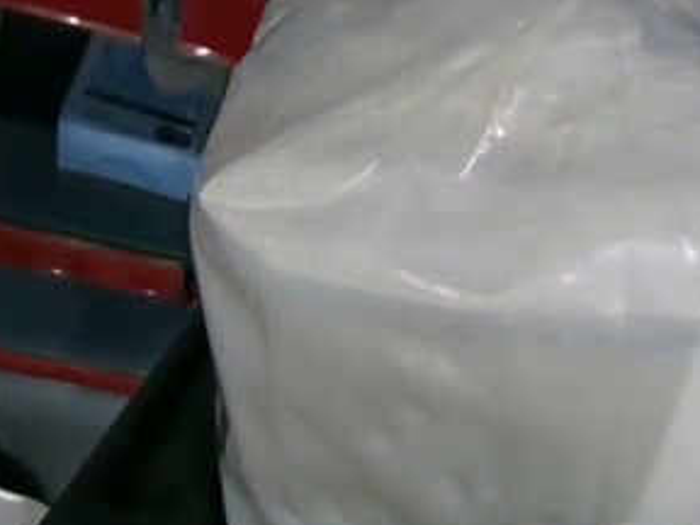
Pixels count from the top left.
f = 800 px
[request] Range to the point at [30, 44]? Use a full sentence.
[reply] The camera sees the point at [30, 44] at a depth of 76.6 cm.
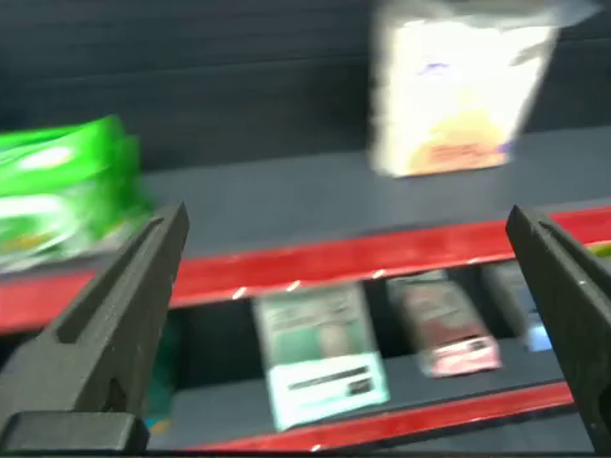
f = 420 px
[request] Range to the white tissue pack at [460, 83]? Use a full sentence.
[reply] The camera sees the white tissue pack at [460, 83] at a depth of 37.6 cm.
